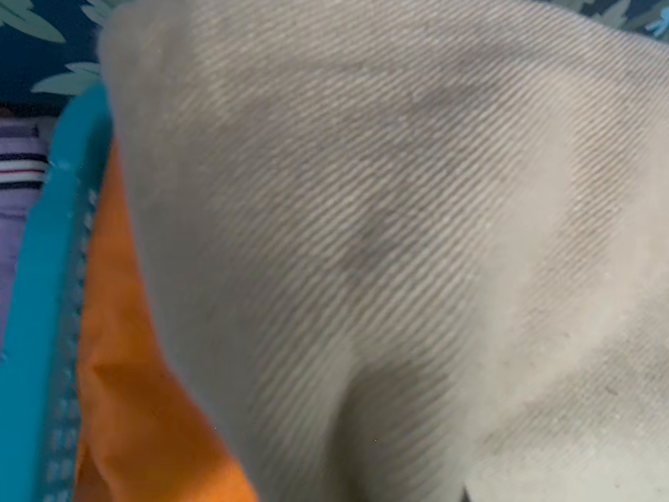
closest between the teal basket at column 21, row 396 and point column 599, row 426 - Point column 599, row 426.
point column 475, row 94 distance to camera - 10cm.
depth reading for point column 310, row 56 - 10cm.
